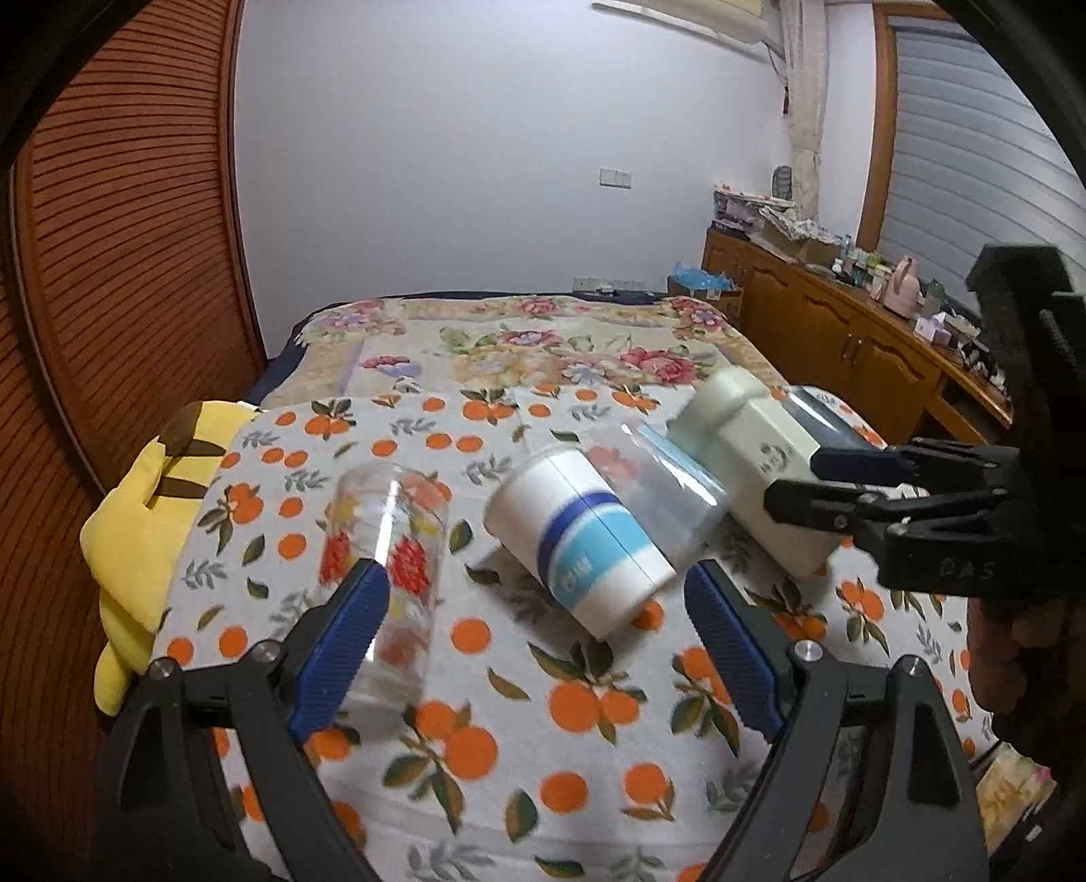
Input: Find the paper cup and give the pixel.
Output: <577, 537>
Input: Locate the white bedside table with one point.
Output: Not in frame.
